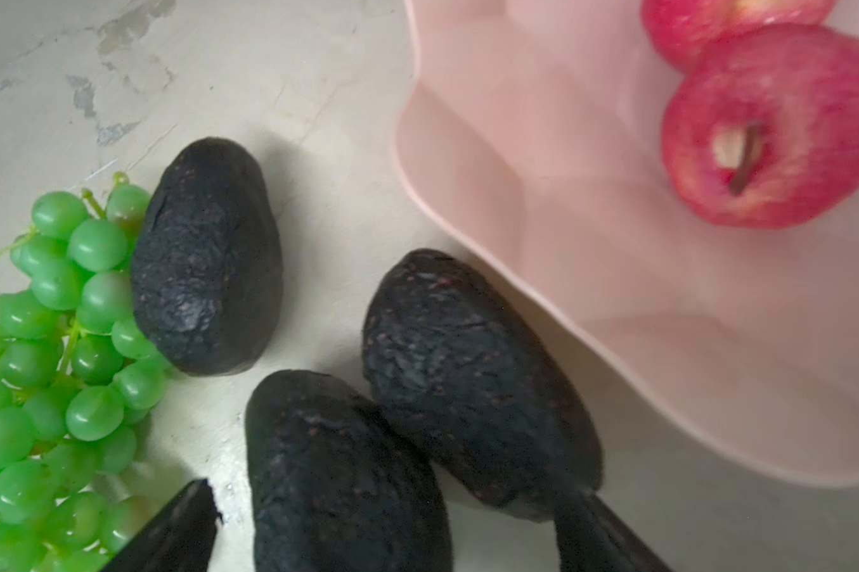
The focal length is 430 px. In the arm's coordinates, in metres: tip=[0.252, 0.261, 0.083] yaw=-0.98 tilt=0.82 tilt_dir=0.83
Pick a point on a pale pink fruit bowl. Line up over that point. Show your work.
Pale pink fruit bowl: at (812, 344)
Where the gripper would land: (404, 490)
Offset right in the image ≈ 0.110 m
Offset up in the image ≈ 0.035 m
Image right, in the arm's axes = (cos(yaw), sin(yaw)) = (cos(-0.98), sin(-0.98)) = (0.557, -0.830)
Image up, in the arm's axes = (-sin(yaw), cos(yaw)) = (0.830, 0.557)
Move = offset right · image right + offset up · image up = 0.110 · (0.557, -0.830) + 0.035 · (0.830, 0.557) = (0.090, -0.072) m
Target = tip + move = (0.252, 0.261) + (0.090, -0.072) = (0.342, 0.189) m
Length of the move = √(0.090² + (-0.072)²) = 0.115 m
Lined up already (within 0.02 m)? 0.115 ≥ 0.02, so no
